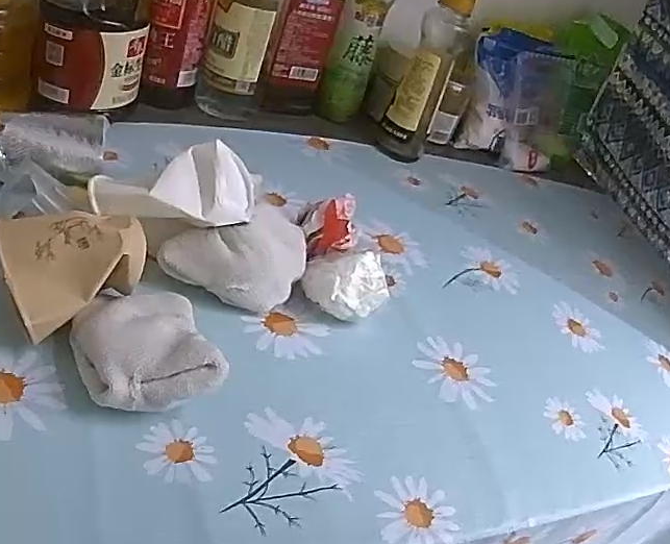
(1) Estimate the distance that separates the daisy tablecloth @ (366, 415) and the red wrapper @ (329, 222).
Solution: It's about 13.7 centimeters.
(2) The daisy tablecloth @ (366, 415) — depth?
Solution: Maybe 39.7 centimeters.
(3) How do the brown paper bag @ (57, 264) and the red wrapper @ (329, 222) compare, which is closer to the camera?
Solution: The brown paper bag is the nearer one.
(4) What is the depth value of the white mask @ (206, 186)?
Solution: The depth is 37.5 centimeters.
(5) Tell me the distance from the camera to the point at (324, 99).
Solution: Depth: 69.3 centimeters.
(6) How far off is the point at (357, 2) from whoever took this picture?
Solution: I'd estimate 63.3 centimeters.
